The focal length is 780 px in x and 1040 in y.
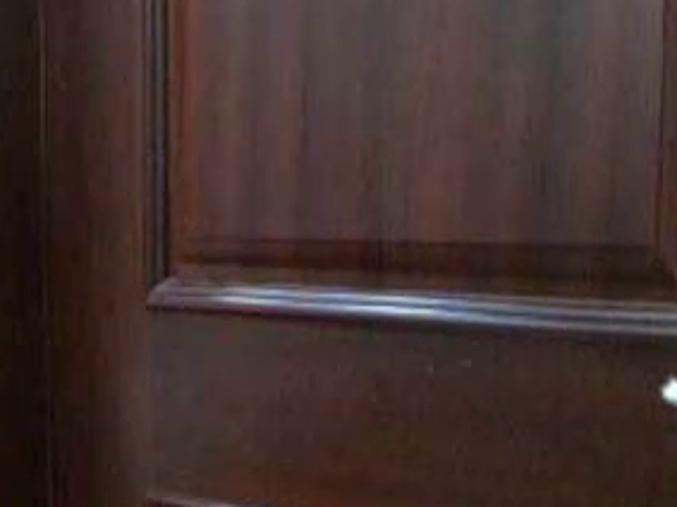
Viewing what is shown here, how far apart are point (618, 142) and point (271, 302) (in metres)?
0.269

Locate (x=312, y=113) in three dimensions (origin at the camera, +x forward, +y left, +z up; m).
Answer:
(0.612, 0.020, 0.080)

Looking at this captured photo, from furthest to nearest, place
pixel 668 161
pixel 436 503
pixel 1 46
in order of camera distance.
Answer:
pixel 1 46
pixel 436 503
pixel 668 161

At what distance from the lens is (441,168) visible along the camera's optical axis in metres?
0.571

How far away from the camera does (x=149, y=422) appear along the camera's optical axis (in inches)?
26.74

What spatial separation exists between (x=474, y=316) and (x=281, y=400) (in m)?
0.165

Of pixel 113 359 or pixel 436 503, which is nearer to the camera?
pixel 436 503

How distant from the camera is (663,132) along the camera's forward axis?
0.511 meters

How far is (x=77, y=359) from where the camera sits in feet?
2.327

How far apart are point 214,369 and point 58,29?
27.7cm

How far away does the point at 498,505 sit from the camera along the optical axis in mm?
557

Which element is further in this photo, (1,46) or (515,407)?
(1,46)

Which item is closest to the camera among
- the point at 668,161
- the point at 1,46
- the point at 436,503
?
the point at 668,161

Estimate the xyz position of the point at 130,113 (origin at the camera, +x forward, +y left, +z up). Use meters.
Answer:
(0.680, 0.181, 0.091)

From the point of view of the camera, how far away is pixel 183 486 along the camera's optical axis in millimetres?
667

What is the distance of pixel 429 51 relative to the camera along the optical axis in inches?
22.57

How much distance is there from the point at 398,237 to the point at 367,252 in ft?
0.085

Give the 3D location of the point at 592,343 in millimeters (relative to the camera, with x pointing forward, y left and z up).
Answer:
(530, -168, -45)

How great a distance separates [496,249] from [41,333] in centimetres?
42.0

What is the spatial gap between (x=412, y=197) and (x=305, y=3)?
0.142m

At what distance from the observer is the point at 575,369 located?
53.5 cm

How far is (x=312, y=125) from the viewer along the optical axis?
61.2 centimetres
